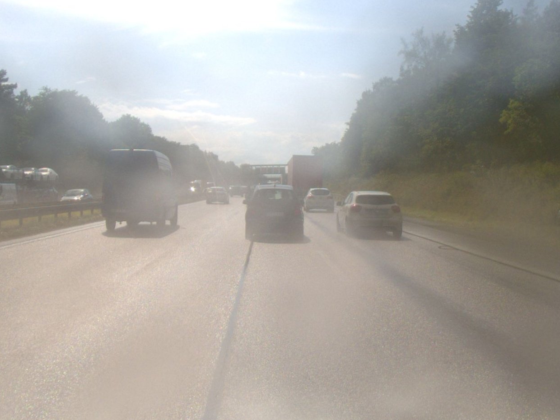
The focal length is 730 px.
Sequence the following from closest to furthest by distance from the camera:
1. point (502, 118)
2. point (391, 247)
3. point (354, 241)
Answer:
1. point (391, 247)
2. point (354, 241)
3. point (502, 118)

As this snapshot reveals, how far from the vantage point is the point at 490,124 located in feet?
180

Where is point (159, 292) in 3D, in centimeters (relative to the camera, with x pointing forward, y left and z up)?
(1058, 174, -114)

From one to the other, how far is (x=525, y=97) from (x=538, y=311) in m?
34.7

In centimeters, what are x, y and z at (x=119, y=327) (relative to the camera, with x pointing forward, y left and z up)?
(807, 177, -123)

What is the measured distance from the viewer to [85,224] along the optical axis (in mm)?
28691

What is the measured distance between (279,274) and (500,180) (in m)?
29.6

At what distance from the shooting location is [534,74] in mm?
42249

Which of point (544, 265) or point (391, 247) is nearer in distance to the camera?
point (544, 265)

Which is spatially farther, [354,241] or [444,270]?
[354,241]

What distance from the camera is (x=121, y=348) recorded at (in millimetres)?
7189

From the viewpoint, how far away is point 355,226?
22.5 meters

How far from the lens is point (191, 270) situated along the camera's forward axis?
1344cm

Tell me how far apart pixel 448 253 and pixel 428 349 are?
10829mm

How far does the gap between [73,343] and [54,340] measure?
25 cm

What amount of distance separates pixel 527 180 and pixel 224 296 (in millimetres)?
30372

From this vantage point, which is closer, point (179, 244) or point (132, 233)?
point (179, 244)

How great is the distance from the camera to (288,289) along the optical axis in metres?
11.3

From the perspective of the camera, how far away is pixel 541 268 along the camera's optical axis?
14524 mm

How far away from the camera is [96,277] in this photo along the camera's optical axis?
12415mm

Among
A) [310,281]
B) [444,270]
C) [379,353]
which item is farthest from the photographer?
[444,270]

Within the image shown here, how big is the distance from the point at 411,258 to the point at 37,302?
946 centimetres

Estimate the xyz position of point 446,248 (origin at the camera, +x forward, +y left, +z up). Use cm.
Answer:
(1897, -433, -95)
